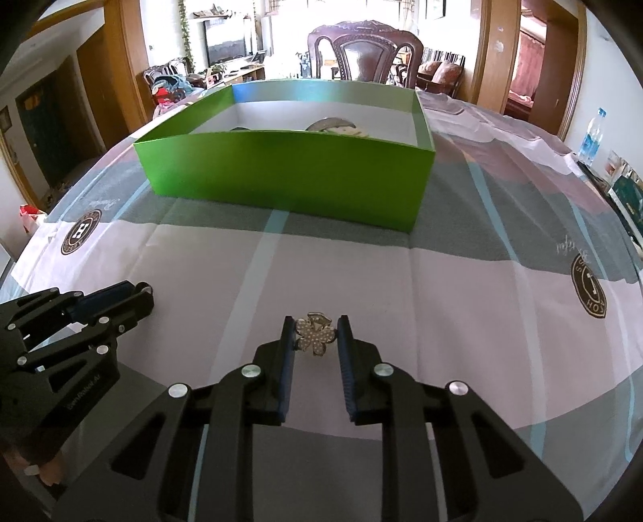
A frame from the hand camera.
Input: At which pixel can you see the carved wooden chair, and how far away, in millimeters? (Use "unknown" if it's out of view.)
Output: [364, 52], 680 millimetres
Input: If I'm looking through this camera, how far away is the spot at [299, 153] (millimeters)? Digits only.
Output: 156
